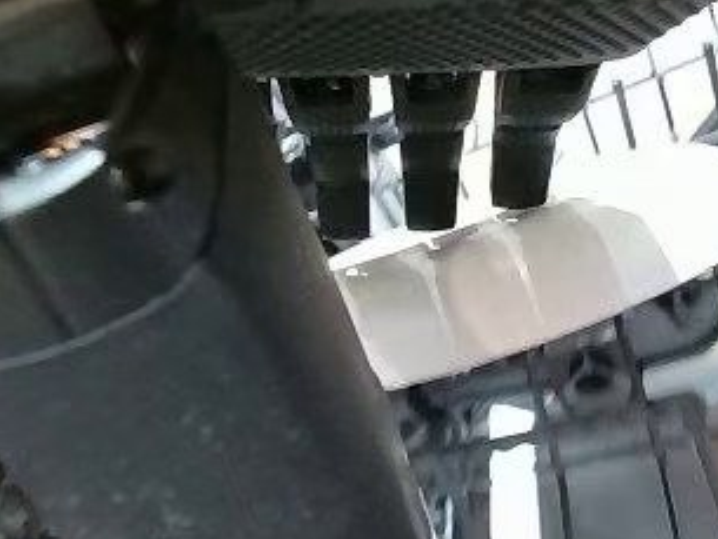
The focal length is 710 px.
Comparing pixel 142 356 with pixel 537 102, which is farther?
pixel 537 102

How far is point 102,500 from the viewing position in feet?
0.202

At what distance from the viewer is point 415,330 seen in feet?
0.496

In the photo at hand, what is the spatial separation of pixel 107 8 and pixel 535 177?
0.120 metres

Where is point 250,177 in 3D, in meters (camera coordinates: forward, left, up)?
(0.059, 0.009, 0.007)

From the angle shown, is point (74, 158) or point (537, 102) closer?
point (74, 158)

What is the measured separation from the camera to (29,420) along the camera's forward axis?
0.057m

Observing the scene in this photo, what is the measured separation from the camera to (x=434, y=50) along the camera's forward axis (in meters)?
0.082

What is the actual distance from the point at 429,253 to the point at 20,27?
11.4 centimetres

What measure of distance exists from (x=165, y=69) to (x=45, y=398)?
27mm

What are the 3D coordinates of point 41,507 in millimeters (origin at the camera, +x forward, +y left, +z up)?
(64, 30, -22)

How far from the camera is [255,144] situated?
6.0 centimetres

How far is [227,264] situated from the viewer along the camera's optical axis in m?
0.056

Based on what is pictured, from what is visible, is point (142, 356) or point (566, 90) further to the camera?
point (566, 90)

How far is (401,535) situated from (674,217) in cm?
10.5

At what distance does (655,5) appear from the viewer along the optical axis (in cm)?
6.8

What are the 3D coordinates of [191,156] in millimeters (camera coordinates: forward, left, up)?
(53, 12, 8)

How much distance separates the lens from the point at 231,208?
56 millimetres

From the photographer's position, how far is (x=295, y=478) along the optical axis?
6.7 cm

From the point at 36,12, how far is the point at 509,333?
11.5cm
